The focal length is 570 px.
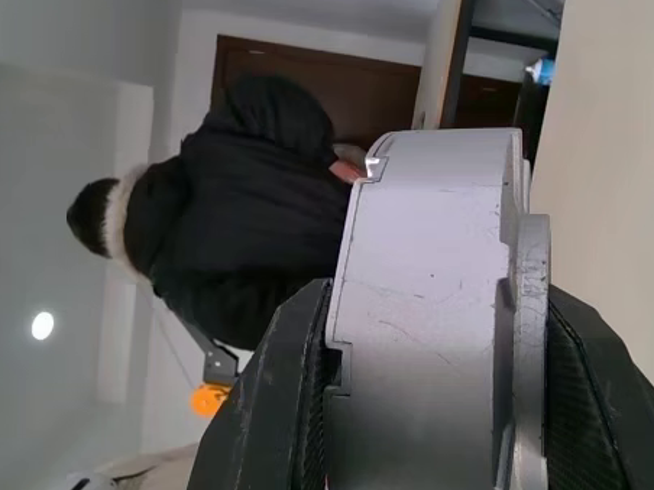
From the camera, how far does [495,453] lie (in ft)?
0.256

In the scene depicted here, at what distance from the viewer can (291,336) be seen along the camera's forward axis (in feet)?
0.257

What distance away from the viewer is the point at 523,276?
8.6 centimetres

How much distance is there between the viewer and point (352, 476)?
8.4 cm

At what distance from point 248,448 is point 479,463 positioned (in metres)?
0.032

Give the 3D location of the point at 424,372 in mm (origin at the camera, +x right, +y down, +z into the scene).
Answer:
(13, 17, 78)

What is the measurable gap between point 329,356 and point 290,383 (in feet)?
0.042

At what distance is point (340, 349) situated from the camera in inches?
3.17

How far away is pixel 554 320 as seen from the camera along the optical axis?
0.083m

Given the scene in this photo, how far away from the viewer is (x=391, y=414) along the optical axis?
80 millimetres

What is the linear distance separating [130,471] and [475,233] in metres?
0.778

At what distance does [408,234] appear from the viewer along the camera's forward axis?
0.085 meters

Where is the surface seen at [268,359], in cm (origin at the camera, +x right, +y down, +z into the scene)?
(-0.7, 1.4, 7.4)

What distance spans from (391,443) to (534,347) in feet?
0.082

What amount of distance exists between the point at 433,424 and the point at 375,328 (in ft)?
0.049

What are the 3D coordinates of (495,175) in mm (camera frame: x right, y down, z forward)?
(26, -11, 87)

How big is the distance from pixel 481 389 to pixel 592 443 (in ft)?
0.048

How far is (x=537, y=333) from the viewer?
0.274 ft
